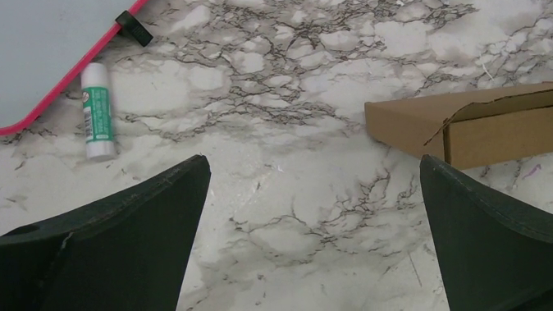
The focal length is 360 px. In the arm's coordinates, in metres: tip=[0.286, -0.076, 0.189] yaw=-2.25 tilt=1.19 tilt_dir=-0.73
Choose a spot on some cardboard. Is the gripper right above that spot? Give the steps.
Cardboard: at (478, 128)
Where the gripper would land: (293, 199)
Offset right in the picture: about 0.098 m
Offset up in the picture: about 0.029 m
Picture right, in the arm's axes = (cos(yaw), sin(yaw)) = (cos(-2.25), sin(-2.25)) = (-0.628, -0.778)
Picture up, in the arm's axes = (-sin(yaw), cos(yaw)) = (0.778, -0.628)
Move = offset right * picture right + offset up * picture up = 0.098 * (-0.628, -0.778) + 0.029 * (0.778, -0.628) = (-0.039, -0.094) m
Goal = tip + move = (0.286, -0.076) + (-0.039, -0.094) = (0.247, -0.170) m
Distance to move = sqrt((-0.039)^2 + (-0.094)^2) = 0.102 m
Lined up (within 0.02 m)? 0.102 >= 0.02, so no
